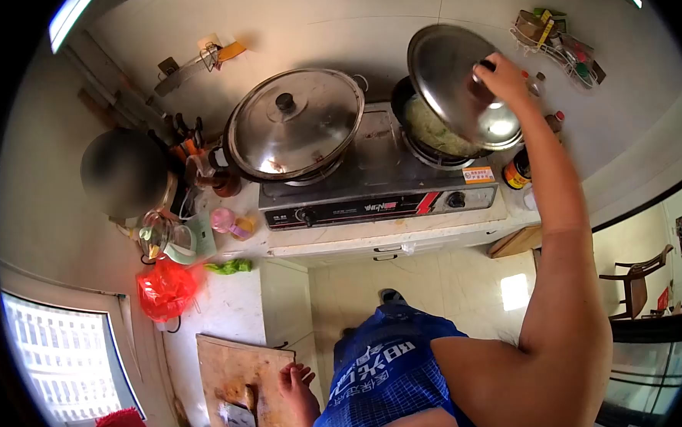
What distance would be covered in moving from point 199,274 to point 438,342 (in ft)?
2.641

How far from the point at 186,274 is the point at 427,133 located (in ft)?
2.978

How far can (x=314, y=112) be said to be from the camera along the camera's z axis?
1.730 ft

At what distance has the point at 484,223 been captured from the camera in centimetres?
67.0

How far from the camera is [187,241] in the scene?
70.8 cm

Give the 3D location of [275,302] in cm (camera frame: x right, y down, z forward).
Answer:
(-27.7, 37.1, 92.1)

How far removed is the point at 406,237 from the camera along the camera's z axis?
2.288ft

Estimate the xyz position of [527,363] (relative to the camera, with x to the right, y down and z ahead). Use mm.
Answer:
(189, 153, 148)

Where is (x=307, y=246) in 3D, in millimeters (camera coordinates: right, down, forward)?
(-107, 104, 735)

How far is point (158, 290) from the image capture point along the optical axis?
0.606m

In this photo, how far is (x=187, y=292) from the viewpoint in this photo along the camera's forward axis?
0.710 m

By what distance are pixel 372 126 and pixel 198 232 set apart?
2.378 feet

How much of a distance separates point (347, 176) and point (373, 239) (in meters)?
0.208

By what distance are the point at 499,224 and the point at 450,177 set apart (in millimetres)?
279

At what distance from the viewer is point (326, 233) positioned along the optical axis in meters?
0.730

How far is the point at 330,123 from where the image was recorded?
530mm

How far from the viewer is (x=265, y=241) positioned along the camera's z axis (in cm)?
75.8

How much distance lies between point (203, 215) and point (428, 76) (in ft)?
2.756
